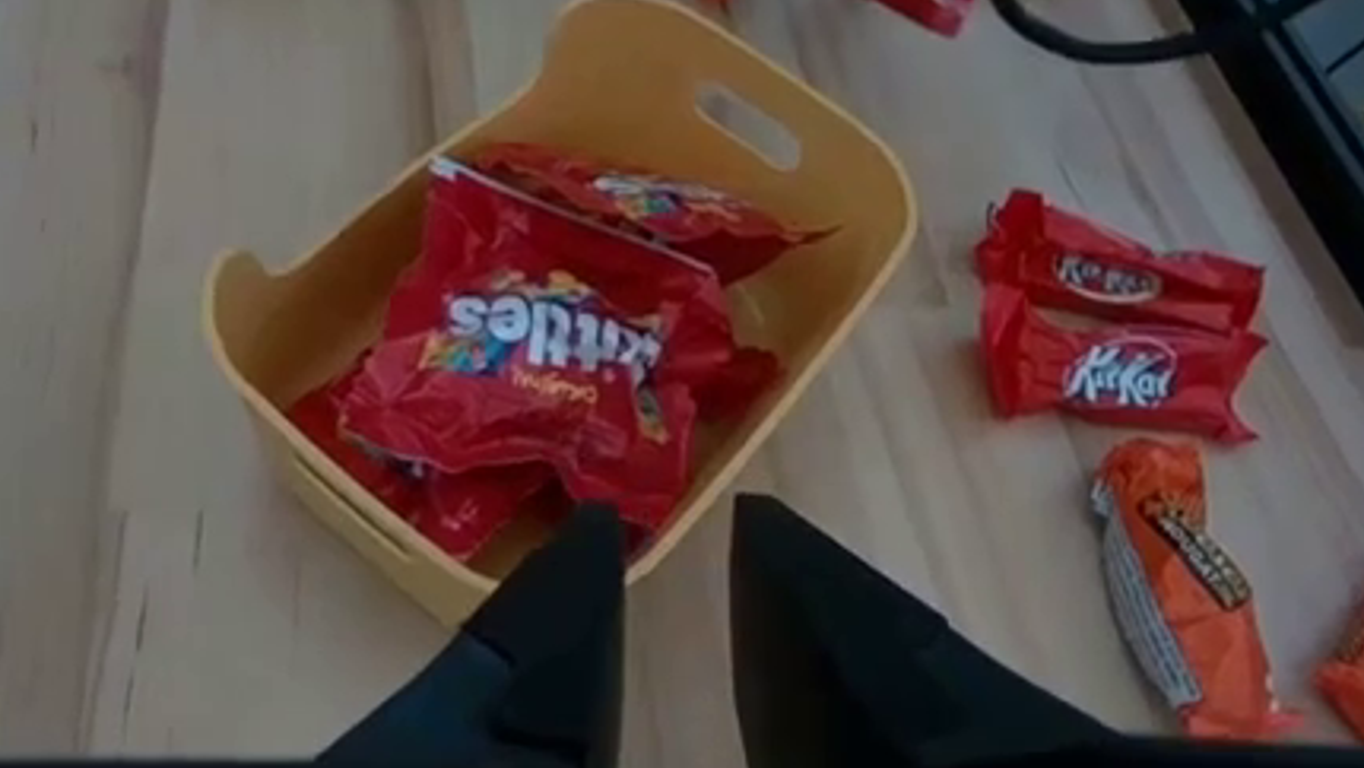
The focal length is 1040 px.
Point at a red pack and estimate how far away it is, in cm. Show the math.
Position in the image: (1083, 268)
Opposite edges: (986, 231), (1248, 319)
Size in the image = √((1248 - 986)² + (319 - 231)²) = 276 px
Real size ≈ 8.5 cm
Distance from the camera = focal length · real size / size in the image = 1040 · 8.5 / 276 = 32.0 cm
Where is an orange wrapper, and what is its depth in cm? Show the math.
Position in the image: (1181, 595)
Opposite edges: (1116, 621), (1241, 574)
Size in the image = √((1241 - 1116)² + (621 - 574)²) = 134 px
Real size ≈ 3.1 cm
Distance from the camera = focal length · real size / size in the image = 1040 · 3.1 / 134 = 24.1 cm
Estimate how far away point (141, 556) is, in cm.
22.7
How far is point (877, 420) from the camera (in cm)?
28.2
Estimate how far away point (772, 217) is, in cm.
24.6
